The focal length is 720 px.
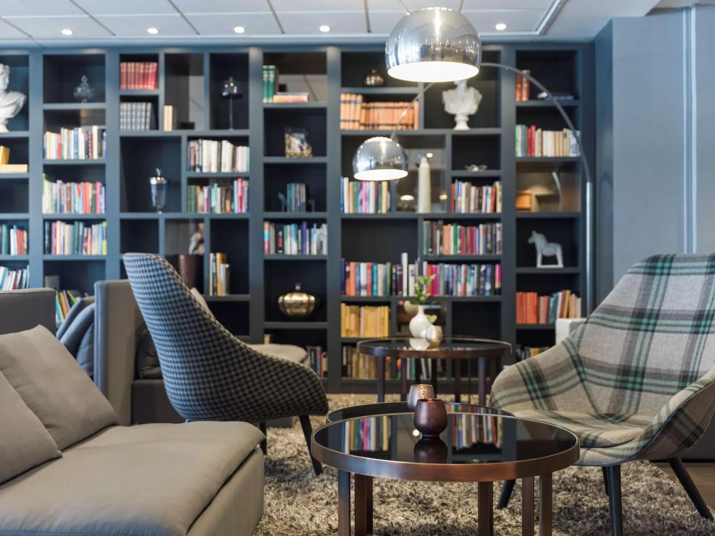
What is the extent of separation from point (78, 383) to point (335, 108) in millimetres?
3566

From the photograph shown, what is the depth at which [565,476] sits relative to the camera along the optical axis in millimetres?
2988

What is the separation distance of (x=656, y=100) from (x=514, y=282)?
1585mm

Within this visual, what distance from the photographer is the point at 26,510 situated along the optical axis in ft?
4.93

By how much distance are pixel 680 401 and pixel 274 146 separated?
424 cm

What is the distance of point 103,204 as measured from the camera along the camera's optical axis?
5.52 meters

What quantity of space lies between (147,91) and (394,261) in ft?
7.47

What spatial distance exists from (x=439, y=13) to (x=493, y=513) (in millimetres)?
1652

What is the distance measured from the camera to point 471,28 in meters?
2.42

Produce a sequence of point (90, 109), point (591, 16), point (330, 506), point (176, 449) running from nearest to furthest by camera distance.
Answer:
point (176, 449)
point (330, 506)
point (591, 16)
point (90, 109)

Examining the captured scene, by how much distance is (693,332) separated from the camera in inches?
105

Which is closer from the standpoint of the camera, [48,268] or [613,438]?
[613,438]

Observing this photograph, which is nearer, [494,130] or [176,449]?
[176,449]

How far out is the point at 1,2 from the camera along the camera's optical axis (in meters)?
4.60

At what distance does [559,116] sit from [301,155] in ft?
6.64

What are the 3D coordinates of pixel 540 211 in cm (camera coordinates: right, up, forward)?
(136, 42, 539)

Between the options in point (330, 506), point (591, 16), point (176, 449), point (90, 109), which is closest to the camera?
point (176, 449)

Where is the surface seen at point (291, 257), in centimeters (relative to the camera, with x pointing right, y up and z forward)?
(-50, 8, 540)

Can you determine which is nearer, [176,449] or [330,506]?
[176,449]

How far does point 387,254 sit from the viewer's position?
5715mm

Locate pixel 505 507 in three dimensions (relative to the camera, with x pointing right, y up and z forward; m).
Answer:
(0.53, -0.86, 2.58)

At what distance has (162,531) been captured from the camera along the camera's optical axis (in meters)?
1.47

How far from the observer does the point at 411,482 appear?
2.89 meters
